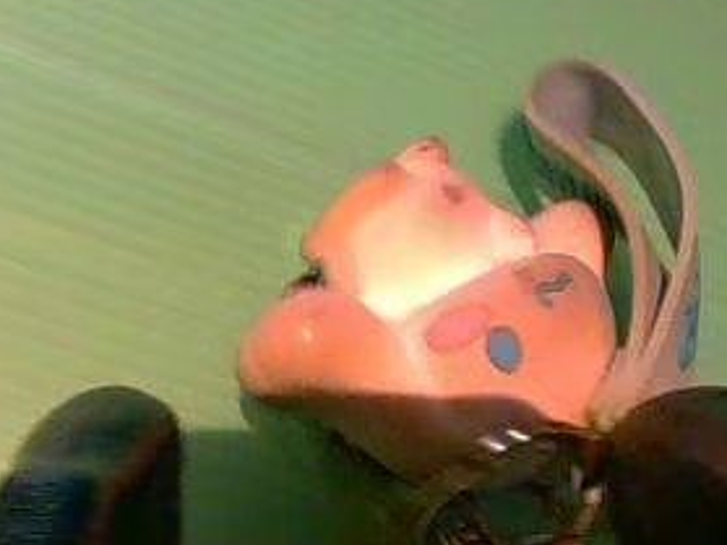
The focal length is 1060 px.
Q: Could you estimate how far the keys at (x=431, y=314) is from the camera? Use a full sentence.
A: The distance between the lens and the keys at (x=431, y=314) is 11.3 cm.
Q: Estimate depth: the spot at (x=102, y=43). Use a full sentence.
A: The camera sees the spot at (x=102, y=43) at a depth of 13.1 cm.
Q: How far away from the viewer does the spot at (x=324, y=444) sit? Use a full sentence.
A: From the lens, the spot at (x=324, y=444) is about 12.0 cm away.
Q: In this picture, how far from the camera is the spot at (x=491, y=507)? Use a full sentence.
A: The image puts the spot at (x=491, y=507) at a depth of 11.1 cm.
